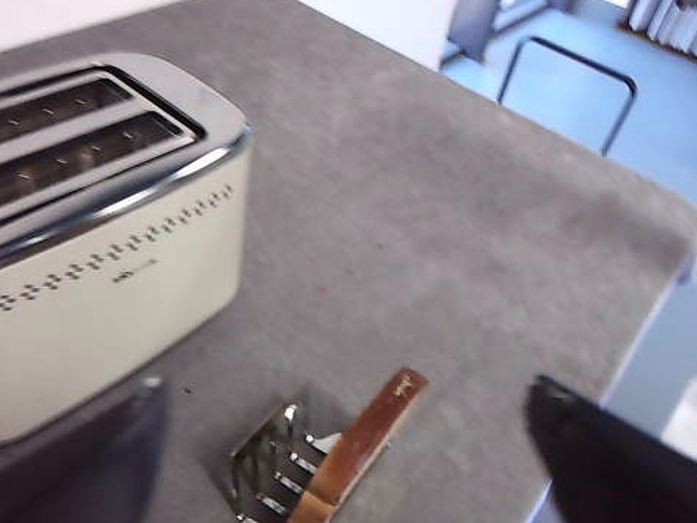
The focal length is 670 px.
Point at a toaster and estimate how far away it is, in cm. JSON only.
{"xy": [62, 281], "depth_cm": 38.6}
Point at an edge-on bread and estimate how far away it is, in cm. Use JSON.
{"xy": [364, 443], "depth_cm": 35.2}
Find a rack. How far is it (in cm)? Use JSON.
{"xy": [270, 477], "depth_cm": 47.7}
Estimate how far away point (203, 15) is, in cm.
97.9
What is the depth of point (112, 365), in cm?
47.4
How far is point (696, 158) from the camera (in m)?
2.91
